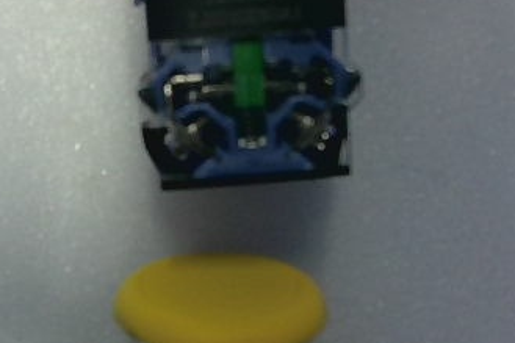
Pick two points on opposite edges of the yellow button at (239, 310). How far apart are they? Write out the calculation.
True size ~ 3.9 cm
Endpoints: (113, 310), (326, 310)
Apparent size = 326 - 113 = 213 px
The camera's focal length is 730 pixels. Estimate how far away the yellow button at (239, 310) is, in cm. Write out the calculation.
Distance from the camera = focal length * true size / apparent size = 730 * 3.9 / 213 = 13.4 cm
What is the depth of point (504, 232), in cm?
15.4
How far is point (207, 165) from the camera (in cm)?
12.2
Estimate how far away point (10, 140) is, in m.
0.151
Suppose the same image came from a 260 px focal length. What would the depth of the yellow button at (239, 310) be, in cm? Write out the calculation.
Distance from the camera = focal length * true size / apparent size = 260 * 3.9 / 213 = 4.8 cm
